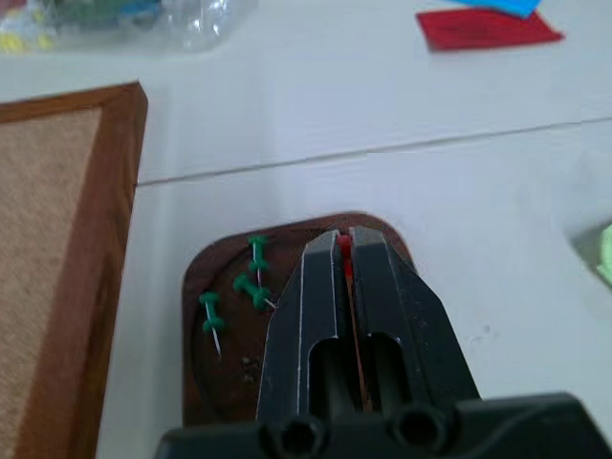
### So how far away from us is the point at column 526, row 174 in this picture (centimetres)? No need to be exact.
20

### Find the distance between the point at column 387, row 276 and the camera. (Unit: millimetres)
71

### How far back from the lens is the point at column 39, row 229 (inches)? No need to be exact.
7

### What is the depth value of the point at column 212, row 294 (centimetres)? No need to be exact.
16

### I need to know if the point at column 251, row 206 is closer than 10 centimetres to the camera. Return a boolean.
false

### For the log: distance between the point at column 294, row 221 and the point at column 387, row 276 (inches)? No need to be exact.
4

